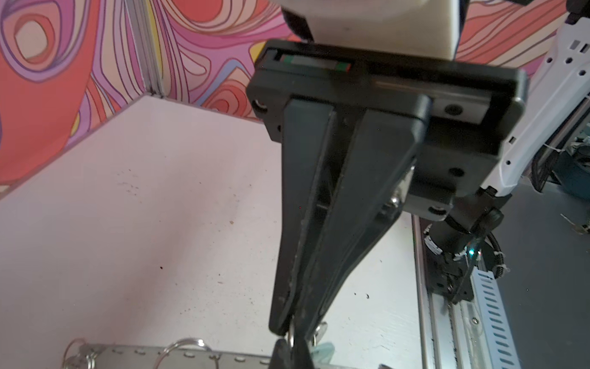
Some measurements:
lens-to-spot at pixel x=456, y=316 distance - 0.422 m
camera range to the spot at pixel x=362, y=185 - 0.096 m
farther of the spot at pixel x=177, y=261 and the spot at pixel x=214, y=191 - the spot at pixel x=214, y=191
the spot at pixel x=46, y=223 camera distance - 0.453 m
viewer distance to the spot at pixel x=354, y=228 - 0.095 m
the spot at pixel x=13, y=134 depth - 0.513 m
